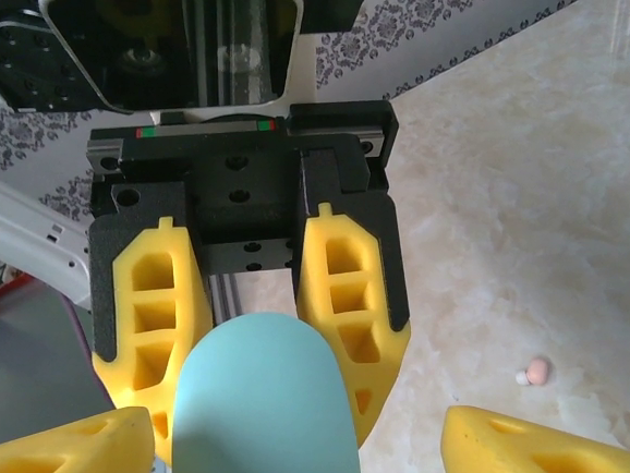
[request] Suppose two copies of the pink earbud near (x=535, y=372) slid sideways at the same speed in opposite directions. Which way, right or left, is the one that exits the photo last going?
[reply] left
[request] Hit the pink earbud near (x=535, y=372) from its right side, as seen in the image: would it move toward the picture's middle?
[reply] yes
